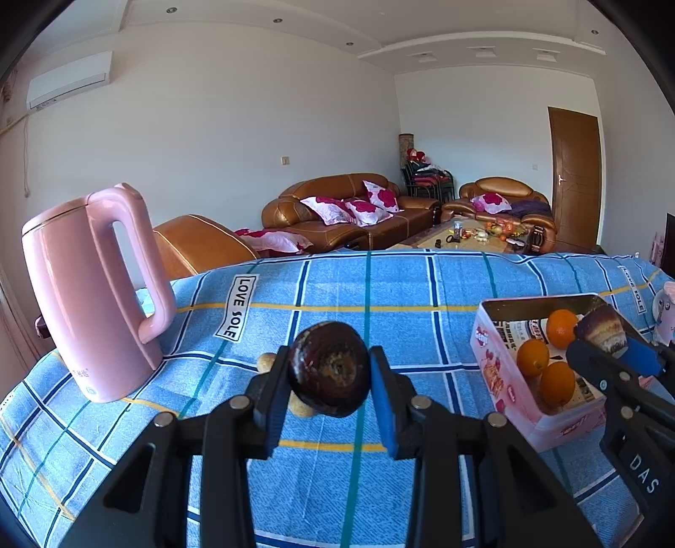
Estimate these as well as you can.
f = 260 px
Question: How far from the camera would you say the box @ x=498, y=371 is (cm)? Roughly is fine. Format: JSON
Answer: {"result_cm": 17}

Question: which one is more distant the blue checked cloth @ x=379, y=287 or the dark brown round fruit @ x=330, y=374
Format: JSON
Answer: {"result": "blue checked cloth"}

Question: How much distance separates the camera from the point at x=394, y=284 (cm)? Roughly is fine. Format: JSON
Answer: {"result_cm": 29}

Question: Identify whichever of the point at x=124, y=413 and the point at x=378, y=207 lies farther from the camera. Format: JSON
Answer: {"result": "point at x=378, y=207"}

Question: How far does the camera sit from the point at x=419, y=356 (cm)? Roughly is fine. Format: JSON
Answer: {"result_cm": 23}

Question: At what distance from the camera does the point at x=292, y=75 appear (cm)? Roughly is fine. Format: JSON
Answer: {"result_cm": 217}

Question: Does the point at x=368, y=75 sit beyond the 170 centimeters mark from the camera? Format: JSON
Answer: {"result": true}

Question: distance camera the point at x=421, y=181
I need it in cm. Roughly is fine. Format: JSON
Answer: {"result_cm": 343}

